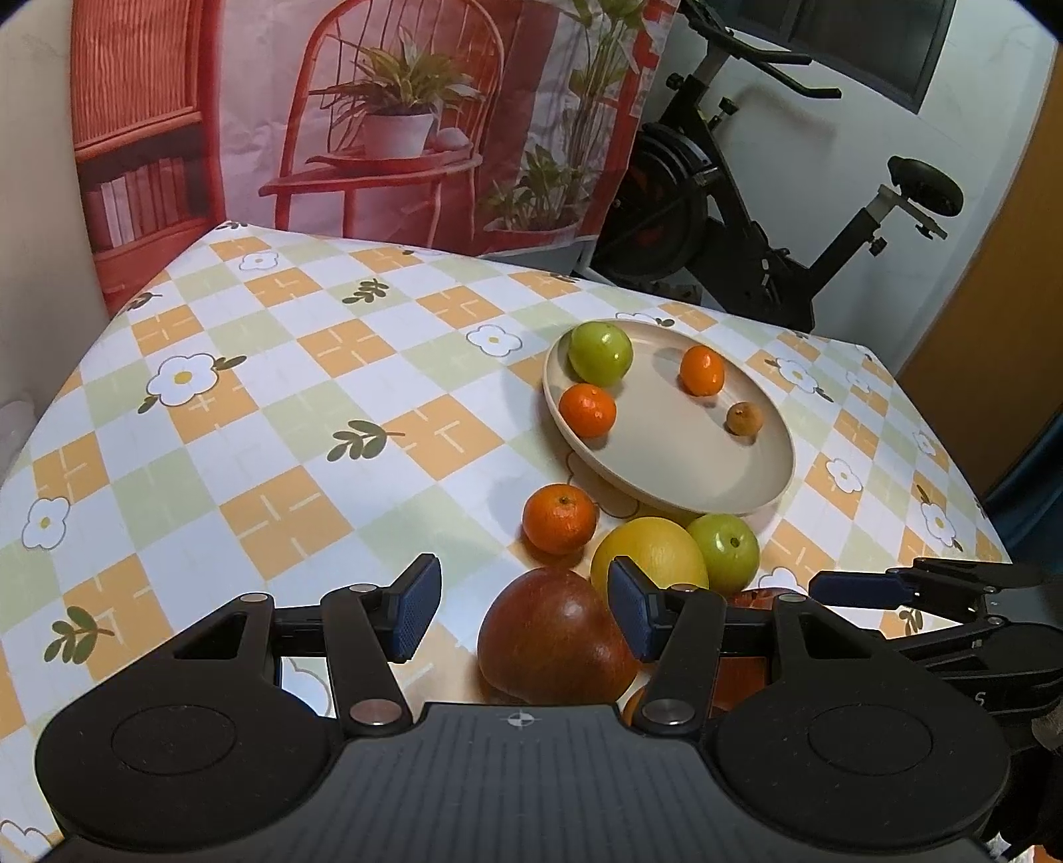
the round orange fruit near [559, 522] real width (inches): 1.5
